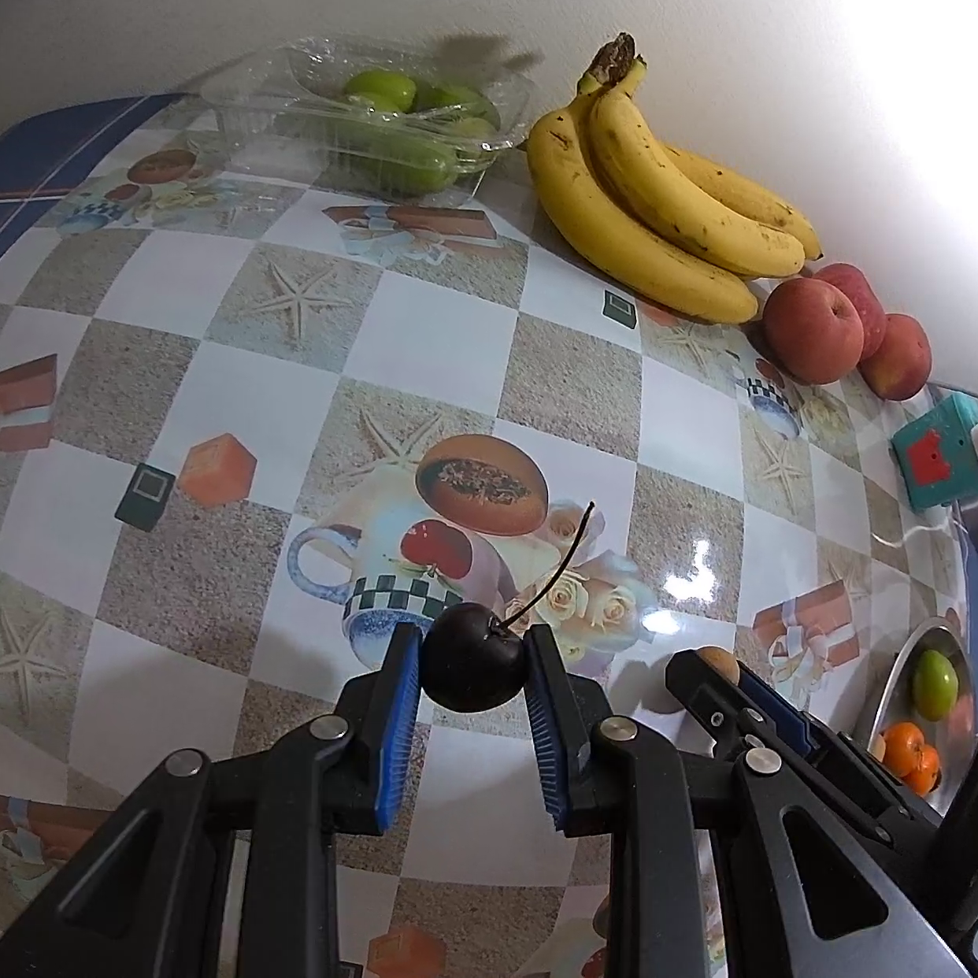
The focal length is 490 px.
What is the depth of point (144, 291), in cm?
17.6
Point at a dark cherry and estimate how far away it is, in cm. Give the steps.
Location: (471, 659)
Endpoints: (430, 626), (509, 700)
Apparent size = √((509 - 430)² + (700 - 626)²) = 108 px
Actual size ≈ 2.6 cm
Distance = focal length · actual size / apparent size = 490 · 2.6 / 108 = 11.8 cm
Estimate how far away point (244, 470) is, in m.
0.169
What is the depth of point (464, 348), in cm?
20.5
